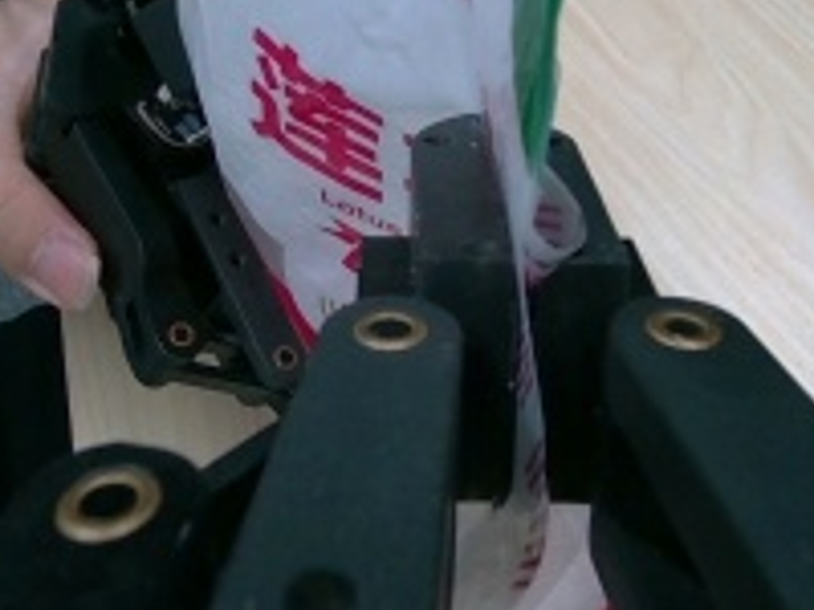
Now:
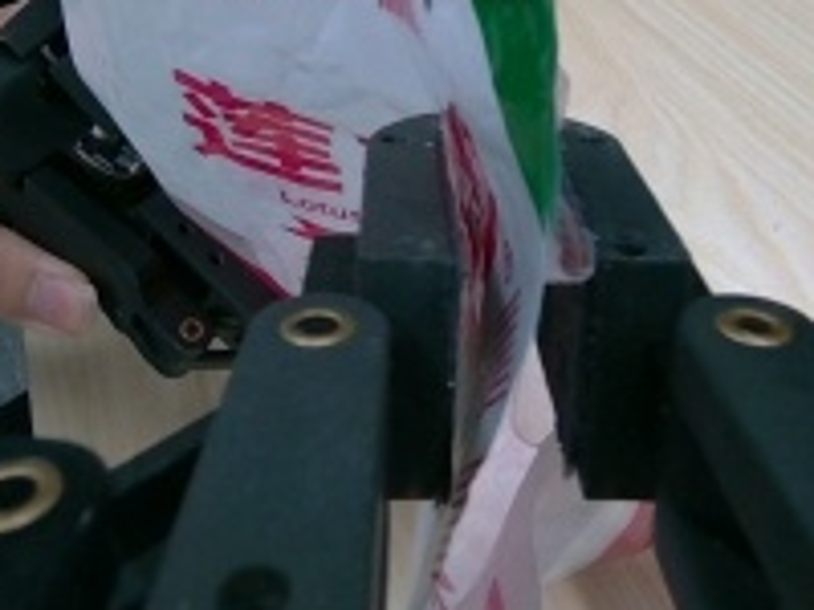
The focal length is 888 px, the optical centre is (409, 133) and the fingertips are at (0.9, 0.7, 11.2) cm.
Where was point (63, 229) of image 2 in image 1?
[94, 190]
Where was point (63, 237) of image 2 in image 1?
[91, 199]
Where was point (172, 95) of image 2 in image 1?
[248, 57]
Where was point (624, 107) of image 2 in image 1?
[691, 70]
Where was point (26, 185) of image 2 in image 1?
[73, 136]
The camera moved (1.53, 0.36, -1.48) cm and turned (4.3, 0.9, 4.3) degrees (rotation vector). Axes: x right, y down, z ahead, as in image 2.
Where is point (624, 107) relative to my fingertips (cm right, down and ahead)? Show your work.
Same point in image 1: (691, 70)
Lens distortion: small
Corrected for the turn = (691, 70) rotated by (-4.3, -0.9, -4.3) degrees = (672, 117)
Shift in x = 672 − 624 = 48 px
Pixels from centre = 672 − 409 = 263 px
Depth = (focal length × move right − pixels from centre × move ahead) ÷ shift = (888 × 1.53 − 263 × (-1.48)) ÷ 48 = (1358.64 − (-389.24)) ÷ 48 = 1747.88 ÷ 48 = 36.4 cm
Right of the camera = (x − centre x) × depth ÷ focal length = (624 − 409) × 36.4 ÷ 888 = 8.8 cm
Down from the camera = (y − centre y) × depth ÷ focal length = (107 − 133) × 36.4 ÷ 888 = -1.1 cm
From the fingertips = (right, down, depth) − fingertips = (8.8, -1.1, 36.4) − (0.9, 0.7, 11.2) = (7.9, -1.8, 25.2) cm
Between the fingers? no
